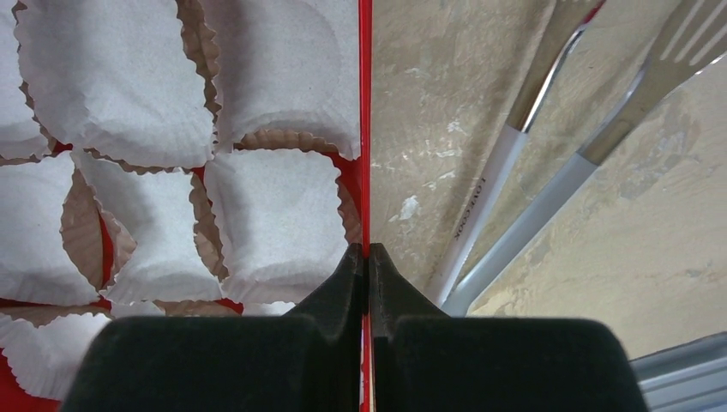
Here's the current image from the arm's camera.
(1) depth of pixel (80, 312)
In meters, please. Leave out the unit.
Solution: 0.181
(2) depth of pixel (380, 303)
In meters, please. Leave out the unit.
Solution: 0.087
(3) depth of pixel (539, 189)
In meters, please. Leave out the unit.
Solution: 0.222
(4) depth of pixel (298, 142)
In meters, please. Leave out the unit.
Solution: 0.161
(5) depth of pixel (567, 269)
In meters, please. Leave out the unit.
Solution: 0.254
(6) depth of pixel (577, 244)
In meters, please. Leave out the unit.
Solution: 0.245
